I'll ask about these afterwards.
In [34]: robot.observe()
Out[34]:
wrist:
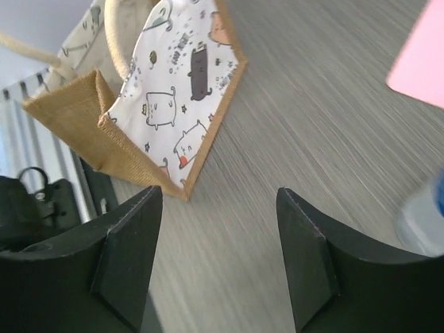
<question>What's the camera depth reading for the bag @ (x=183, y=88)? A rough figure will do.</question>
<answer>approx. 0.35 metres</answer>
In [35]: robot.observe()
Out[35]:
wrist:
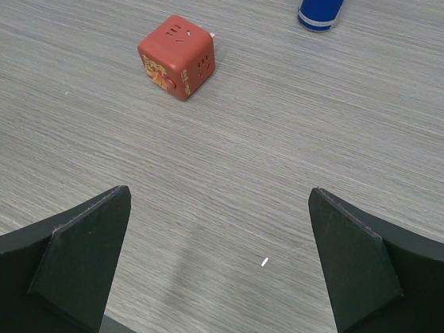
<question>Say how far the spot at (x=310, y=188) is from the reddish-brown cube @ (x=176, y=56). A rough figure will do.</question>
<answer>approx. 0.18 metres</answer>
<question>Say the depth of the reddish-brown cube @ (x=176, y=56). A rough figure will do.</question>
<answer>approx. 0.29 metres</answer>
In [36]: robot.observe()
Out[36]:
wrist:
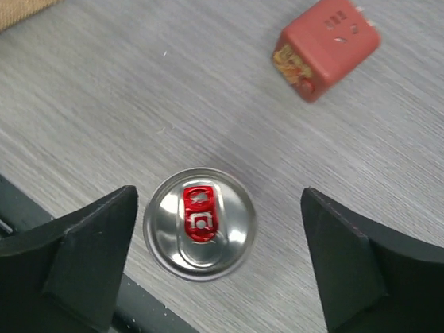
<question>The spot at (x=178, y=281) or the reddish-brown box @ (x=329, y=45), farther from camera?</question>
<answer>the spot at (x=178, y=281)</answer>
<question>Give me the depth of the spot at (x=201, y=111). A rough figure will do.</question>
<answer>approx. 0.28 metres</answer>
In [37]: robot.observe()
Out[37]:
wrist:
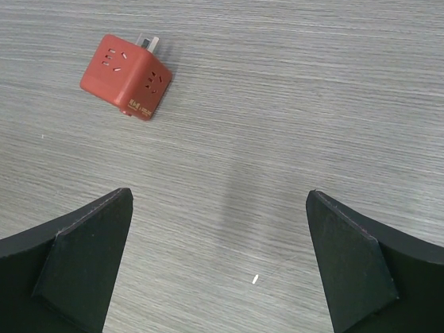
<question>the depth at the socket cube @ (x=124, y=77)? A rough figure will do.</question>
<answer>approx. 0.27 metres</answer>
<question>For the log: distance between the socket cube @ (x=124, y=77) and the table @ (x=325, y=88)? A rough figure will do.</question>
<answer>approx. 0.18 metres</answer>
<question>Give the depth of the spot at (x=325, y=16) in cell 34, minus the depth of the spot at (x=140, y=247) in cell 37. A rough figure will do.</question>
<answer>0.14 metres</answer>
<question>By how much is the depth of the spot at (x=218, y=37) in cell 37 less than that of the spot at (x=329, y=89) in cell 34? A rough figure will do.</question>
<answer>0.08 metres</answer>
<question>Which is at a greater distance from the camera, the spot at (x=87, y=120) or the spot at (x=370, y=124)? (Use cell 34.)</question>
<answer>the spot at (x=370, y=124)</answer>
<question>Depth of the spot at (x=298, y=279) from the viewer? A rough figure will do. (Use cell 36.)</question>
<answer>approx. 0.27 metres</answer>
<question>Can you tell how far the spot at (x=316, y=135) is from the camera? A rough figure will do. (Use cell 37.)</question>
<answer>approx. 0.28 metres</answer>
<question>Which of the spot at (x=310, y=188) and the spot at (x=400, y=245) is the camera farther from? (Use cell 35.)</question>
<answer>the spot at (x=310, y=188)</answer>
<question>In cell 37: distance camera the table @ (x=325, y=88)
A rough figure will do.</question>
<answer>approx. 0.28 metres</answer>
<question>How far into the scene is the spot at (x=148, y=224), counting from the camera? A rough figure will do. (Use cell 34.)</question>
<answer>approx. 0.12 metres</answer>
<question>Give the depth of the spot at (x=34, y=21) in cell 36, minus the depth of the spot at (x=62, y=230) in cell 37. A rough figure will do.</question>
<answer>0.19 metres</answer>
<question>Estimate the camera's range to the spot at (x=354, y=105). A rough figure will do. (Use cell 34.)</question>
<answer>approx. 0.38 metres</answer>
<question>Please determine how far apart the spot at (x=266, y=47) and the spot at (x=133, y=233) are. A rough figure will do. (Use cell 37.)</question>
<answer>approx. 0.23 metres</answer>
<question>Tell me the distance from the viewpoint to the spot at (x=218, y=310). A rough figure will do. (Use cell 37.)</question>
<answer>approx. 0.28 metres</answer>
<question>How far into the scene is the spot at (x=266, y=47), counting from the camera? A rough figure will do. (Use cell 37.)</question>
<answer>approx. 0.30 metres</answer>
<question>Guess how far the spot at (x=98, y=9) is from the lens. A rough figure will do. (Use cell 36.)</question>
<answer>approx. 0.29 metres</answer>
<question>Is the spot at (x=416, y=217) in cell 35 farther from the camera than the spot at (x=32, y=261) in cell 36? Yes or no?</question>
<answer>yes</answer>
